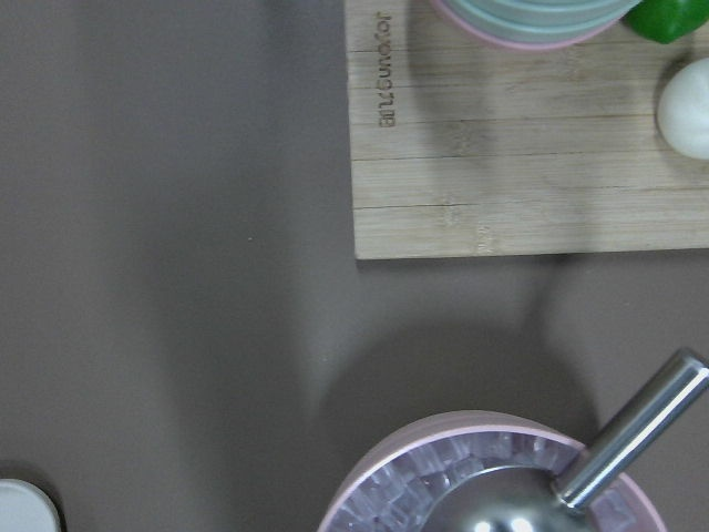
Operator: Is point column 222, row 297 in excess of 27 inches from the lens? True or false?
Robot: False
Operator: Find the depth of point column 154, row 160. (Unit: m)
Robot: Around 0.344 metres
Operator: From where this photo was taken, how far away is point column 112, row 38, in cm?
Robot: Around 33.8 centimetres
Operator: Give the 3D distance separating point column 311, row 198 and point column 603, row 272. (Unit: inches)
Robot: Around 8.0 inches
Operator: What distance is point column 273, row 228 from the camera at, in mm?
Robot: Around 347 millimetres
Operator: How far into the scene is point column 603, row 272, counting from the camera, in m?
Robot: Around 0.346 metres
